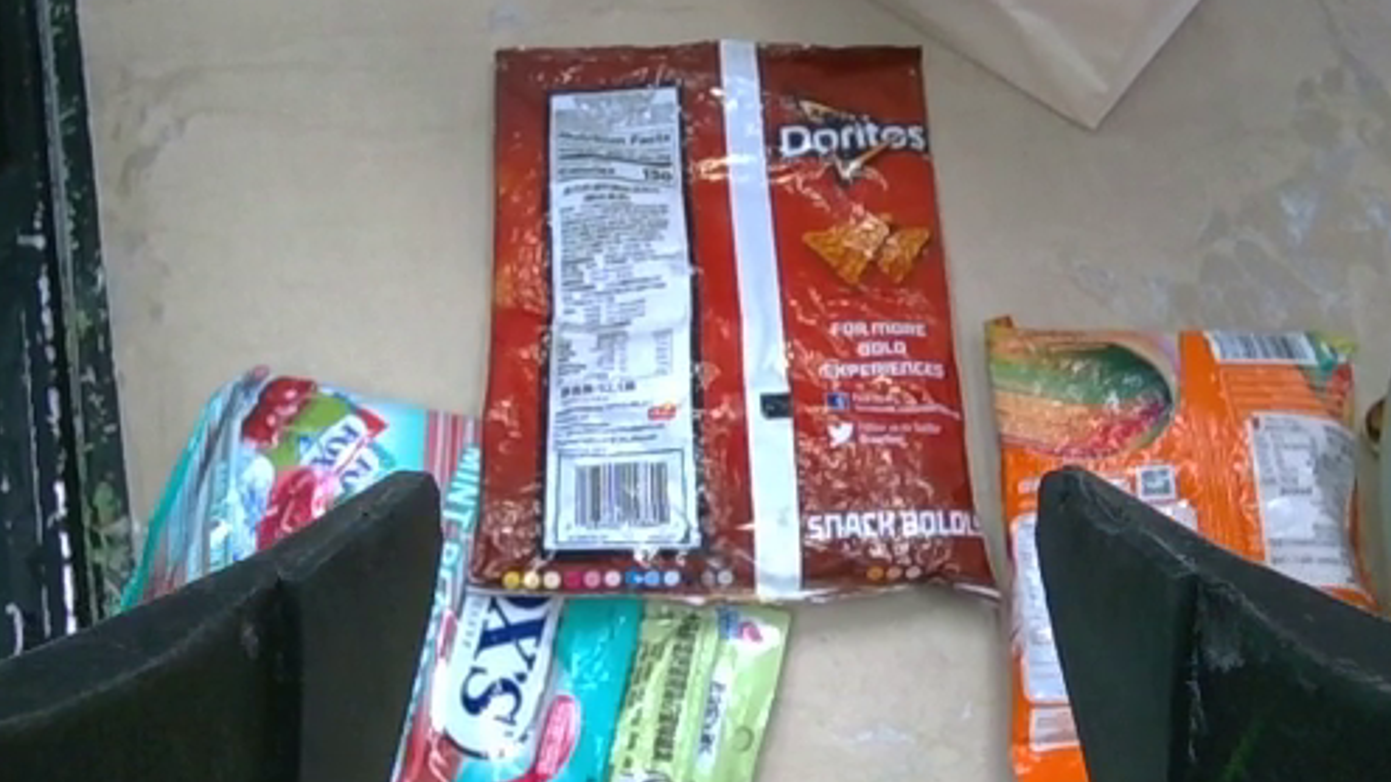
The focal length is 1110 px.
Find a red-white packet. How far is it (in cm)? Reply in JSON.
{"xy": [727, 315], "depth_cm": 40.3}
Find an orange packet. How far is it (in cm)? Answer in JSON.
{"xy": [1176, 472], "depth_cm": 36.4}
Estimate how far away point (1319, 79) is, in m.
0.46
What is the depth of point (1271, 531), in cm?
35.1
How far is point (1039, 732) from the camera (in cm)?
34.8
